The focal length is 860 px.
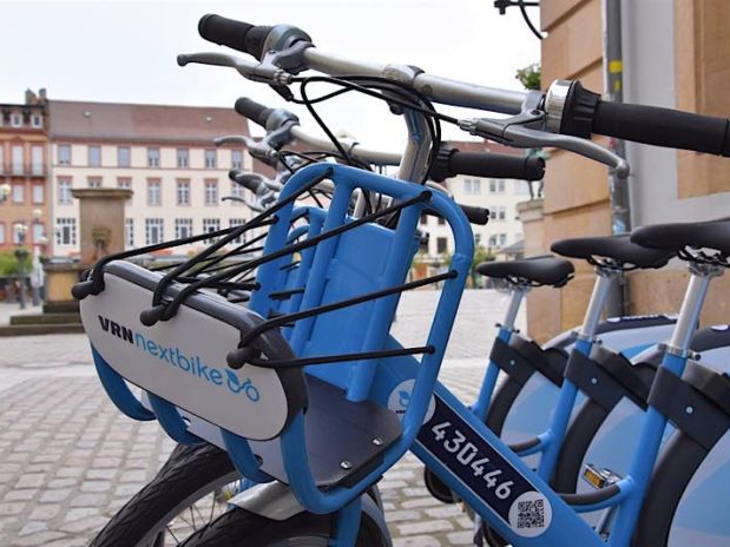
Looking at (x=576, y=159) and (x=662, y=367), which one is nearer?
(x=662, y=367)

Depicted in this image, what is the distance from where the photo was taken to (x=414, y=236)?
142cm

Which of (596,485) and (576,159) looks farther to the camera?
(576,159)

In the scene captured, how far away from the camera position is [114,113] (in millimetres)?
73988

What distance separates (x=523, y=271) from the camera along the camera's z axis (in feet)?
8.80

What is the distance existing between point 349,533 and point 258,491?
0.53 ft

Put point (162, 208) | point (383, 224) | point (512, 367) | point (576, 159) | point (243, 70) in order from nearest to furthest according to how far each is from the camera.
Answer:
point (243, 70), point (383, 224), point (512, 367), point (576, 159), point (162, 208)

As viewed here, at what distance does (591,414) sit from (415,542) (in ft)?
3.70

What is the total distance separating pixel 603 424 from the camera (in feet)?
8.17

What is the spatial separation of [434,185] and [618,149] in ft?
11.6

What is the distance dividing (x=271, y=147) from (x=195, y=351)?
1.39 m

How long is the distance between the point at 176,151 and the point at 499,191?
92.7 ft

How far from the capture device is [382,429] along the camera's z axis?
1.40 m

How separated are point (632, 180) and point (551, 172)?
5.05ft

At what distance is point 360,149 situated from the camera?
6.61 feet

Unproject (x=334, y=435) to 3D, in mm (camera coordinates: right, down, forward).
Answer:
(-50, 262, 1386)

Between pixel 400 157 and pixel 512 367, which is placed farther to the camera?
pixel 512 367

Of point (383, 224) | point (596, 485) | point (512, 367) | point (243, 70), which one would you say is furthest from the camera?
point (512, 367)

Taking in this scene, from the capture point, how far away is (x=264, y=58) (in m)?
1.36

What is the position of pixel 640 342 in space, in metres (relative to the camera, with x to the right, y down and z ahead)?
(0.88, 0.22, 2.74)

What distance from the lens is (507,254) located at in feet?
176

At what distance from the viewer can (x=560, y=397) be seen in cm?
255

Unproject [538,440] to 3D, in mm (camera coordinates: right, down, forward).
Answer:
(521, 501, 2578)
